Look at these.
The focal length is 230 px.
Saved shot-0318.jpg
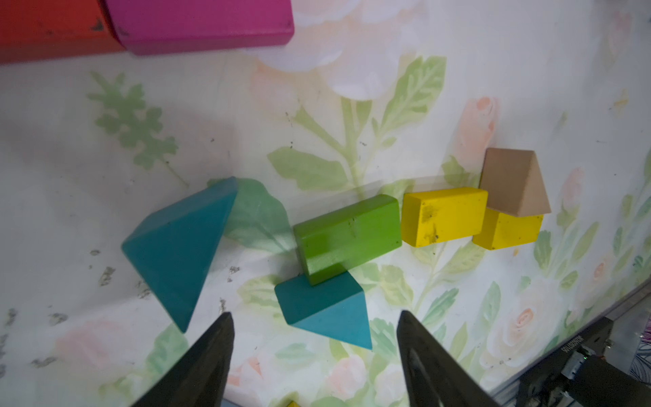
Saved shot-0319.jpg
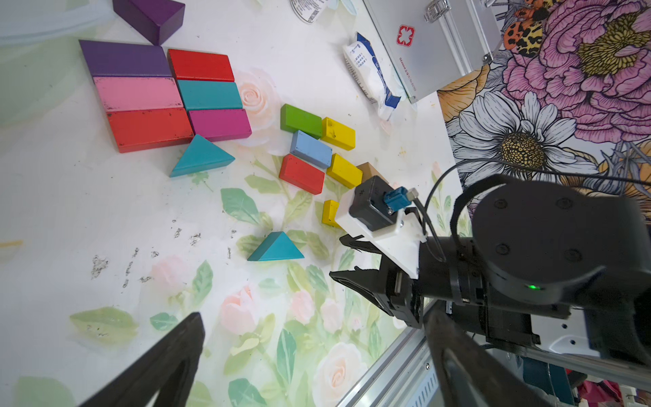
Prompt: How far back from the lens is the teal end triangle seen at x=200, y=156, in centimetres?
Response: 21.4

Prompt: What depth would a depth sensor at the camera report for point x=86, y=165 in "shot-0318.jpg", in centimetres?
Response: 8.9

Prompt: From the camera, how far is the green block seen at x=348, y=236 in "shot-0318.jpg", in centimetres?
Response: 12.3

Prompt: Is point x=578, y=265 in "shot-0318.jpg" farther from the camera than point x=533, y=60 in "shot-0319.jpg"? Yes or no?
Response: No

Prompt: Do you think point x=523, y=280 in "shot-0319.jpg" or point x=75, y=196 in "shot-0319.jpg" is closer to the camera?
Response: point x=523, y=280 in "shot-0319.jpg"

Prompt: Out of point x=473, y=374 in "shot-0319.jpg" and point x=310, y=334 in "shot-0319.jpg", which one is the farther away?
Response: point x=310, y=334 in "shot-0319.jpg"

